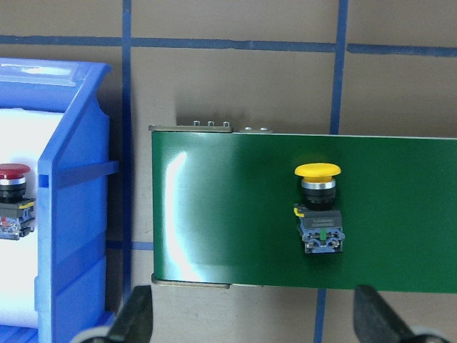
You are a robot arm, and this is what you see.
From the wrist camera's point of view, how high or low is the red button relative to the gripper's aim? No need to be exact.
Up by 39 millimeters.
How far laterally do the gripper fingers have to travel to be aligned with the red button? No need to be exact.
Left by 243 millimeters.
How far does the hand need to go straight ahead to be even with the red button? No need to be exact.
189 millimeters.
